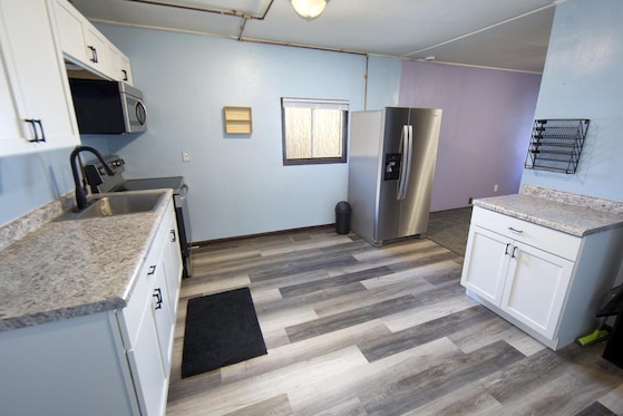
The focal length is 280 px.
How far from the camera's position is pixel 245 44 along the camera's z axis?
3290 millimetres

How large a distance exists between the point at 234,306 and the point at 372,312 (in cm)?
120

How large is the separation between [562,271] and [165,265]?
267 cm

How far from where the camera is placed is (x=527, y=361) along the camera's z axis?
183 cm

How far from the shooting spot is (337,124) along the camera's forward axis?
4017 millimetres

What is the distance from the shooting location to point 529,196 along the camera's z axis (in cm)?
238

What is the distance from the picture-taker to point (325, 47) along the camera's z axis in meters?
3.57

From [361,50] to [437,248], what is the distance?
279 centimetres

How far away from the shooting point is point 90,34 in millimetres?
2054

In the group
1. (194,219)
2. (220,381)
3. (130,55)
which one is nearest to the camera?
(220,381)

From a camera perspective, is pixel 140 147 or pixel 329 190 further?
pixel 329 190

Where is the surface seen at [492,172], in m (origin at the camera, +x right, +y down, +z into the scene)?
(3.38, -0.66, 5.06)

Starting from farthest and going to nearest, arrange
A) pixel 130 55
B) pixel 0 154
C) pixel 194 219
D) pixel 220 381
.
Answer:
pixel 194 219, pixel 130 55, pixel 220 381, pixel 0 154

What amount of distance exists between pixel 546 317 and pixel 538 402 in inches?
23.1

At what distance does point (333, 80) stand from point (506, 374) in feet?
11.6

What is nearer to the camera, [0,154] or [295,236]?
[0,154]

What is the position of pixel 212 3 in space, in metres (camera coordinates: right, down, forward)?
(-0.80, -1.67, 2.37)

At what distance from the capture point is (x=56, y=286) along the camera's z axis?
3.59 feet

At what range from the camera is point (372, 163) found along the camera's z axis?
3494mm

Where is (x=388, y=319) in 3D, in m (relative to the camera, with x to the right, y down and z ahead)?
(0.64, 0.92, 2.29)

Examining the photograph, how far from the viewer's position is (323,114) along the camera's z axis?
392 centimetres

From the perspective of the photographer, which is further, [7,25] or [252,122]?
[252,122]

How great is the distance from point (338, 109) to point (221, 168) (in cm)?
175
